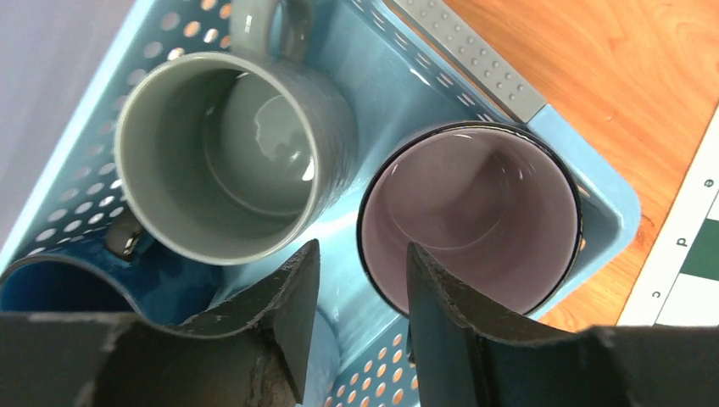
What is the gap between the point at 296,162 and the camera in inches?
9.12

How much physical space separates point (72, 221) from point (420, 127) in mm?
201

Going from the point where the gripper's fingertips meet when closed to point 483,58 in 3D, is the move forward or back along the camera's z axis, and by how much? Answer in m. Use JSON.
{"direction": "back", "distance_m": 0.018}

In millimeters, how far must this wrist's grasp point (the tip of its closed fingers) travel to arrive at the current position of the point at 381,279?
18

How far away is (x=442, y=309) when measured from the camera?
0.268 ft

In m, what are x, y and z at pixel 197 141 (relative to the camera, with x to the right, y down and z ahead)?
(-0.097, -0.038, 0.211)

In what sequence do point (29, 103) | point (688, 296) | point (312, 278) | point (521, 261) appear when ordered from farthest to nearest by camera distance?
point (688, 296), point (29, 103), point (521, 261), point (312, 278)

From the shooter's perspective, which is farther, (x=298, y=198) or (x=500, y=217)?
(x=298, y=198)

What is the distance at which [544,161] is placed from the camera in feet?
0.45

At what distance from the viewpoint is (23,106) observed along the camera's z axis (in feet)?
0.66

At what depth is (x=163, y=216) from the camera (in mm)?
170

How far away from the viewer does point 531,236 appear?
0.17 m

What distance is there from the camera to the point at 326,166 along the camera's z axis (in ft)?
0.51

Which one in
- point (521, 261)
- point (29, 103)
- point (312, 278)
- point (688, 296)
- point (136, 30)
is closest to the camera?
point (312, 278)

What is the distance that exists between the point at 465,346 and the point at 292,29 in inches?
6.74

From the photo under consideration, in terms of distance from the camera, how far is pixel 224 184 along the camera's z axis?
9.09 inches

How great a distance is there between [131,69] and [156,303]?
0.373ft

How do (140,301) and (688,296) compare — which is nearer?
(140,301)

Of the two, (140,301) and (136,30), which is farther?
(140,301)

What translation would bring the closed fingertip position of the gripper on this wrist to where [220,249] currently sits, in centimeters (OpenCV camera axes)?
(-6.7, 0.3, 2.2)

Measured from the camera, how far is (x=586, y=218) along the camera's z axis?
0.509 feet

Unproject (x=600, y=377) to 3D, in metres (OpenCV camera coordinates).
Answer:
(0.021, 0.016, 0.033)

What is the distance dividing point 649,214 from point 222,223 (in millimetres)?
251

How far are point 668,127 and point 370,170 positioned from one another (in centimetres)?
17.2

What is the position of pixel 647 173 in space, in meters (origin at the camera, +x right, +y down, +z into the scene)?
(0.166, -0.020, 0.214)

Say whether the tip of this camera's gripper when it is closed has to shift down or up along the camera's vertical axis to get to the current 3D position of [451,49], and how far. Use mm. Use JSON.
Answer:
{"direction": "up", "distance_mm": 74}

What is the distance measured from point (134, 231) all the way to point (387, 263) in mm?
123
